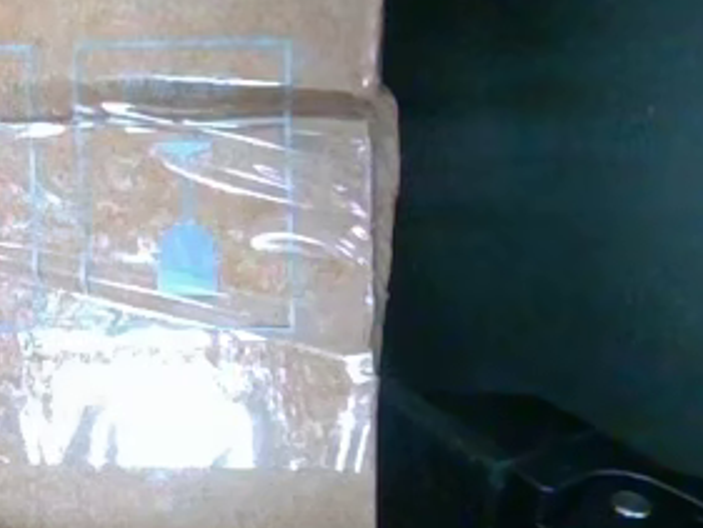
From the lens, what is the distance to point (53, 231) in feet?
0.387

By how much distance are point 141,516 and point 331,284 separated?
1.32 inches

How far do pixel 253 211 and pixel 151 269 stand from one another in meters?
0.013

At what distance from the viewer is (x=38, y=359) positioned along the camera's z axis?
0.118 m

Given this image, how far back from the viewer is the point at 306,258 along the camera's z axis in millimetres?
121

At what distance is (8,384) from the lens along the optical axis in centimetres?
11.8

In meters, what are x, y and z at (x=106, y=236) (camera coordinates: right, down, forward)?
(-0.027, -0.003, 0.119)

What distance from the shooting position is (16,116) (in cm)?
11.7

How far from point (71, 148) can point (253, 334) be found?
2.9 centimetres

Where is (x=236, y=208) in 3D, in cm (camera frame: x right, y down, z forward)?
(-1.3, -0.6, 12.0)

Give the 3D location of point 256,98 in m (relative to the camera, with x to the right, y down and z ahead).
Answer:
(-0.011, -0.018, 0.120)

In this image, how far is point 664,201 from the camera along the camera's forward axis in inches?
10.04

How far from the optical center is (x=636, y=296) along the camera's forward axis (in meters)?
0.258

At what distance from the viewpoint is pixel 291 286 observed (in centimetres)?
12.1

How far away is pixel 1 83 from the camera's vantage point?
0.383 ft
